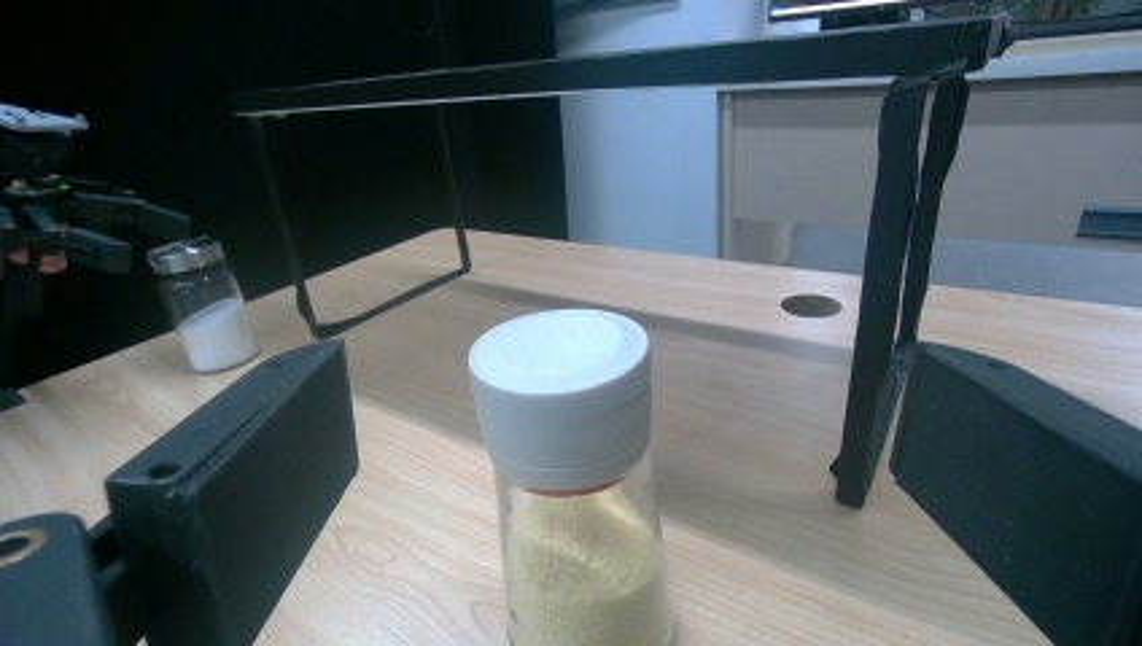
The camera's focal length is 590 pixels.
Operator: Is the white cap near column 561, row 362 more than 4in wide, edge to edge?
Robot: No.
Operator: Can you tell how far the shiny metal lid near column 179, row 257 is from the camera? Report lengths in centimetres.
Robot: That's 57.5cm.
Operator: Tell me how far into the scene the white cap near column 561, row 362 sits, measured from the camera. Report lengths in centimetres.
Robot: Maybe 20.7cm.
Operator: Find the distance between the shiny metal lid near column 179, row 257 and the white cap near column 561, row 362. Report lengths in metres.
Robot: They're about 0.537m apart.
